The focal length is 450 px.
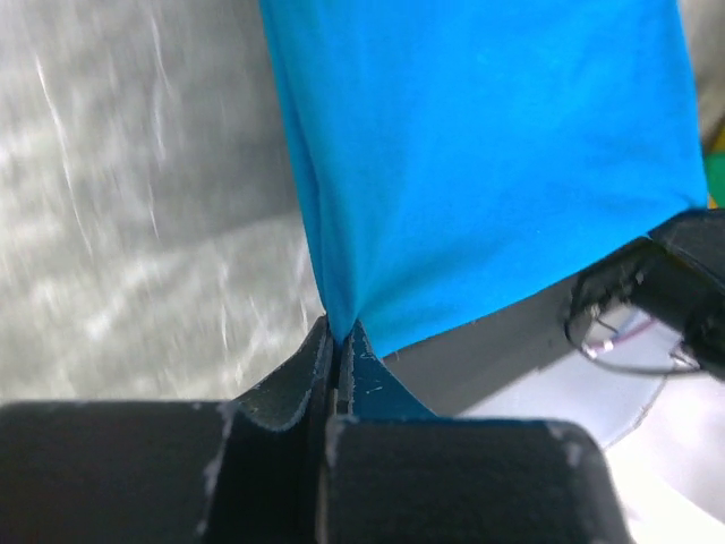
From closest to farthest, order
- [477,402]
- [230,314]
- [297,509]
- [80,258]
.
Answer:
[297,509] → [80,258] → [230,314] → [477,402]

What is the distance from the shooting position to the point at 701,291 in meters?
0.37

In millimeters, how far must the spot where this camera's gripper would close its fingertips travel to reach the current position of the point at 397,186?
66

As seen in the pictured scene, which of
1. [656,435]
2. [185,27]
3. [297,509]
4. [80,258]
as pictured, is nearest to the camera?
[297,509]

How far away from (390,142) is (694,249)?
17.0cm

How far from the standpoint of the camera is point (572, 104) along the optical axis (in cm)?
21.2

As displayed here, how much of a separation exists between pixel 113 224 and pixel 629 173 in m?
0.23

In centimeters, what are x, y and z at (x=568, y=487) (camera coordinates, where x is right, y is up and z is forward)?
(1.4, -1.4, 3.0)

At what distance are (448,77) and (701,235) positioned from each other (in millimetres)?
153

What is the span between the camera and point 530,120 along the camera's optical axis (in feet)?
0.68

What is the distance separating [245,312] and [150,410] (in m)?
0.18

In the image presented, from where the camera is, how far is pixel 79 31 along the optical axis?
0.12m

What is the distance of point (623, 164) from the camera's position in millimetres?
211

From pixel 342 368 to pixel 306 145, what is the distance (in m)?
0.10

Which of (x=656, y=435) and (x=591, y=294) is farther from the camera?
(x=656, y=435)

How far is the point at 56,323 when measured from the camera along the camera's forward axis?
165 mm

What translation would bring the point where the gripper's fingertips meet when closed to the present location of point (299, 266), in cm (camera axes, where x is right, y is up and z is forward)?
(-2.3, 2.1, 6.2)

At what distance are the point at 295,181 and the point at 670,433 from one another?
3.306ft

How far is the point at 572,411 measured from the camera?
58.5 centimetres

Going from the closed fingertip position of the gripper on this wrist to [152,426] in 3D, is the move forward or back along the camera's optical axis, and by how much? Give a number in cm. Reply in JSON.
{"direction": "back", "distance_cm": 11.7}

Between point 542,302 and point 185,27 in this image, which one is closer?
point 185,27

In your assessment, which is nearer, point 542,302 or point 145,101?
point 145,101

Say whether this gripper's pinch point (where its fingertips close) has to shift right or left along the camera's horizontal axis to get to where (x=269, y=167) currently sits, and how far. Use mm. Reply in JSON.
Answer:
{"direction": "left", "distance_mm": 31}

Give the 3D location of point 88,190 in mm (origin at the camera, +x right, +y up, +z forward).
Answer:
(-91, 28, 147)

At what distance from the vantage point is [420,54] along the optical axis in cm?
17.4

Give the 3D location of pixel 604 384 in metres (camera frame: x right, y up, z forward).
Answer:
(0.329, -0.148, 0.594)

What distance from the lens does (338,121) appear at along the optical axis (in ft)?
0.55
